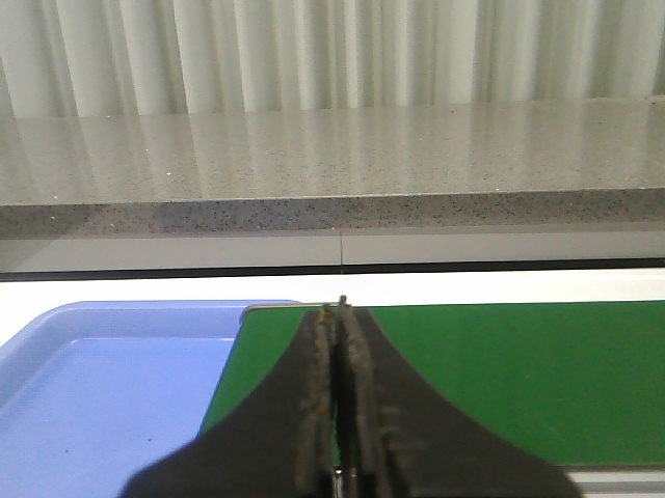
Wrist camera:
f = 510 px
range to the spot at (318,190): 23 inches
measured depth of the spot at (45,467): 13 inches
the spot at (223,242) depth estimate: 23 inches
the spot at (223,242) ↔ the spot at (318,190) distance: 5 inches
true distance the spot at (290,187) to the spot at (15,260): 13 inches
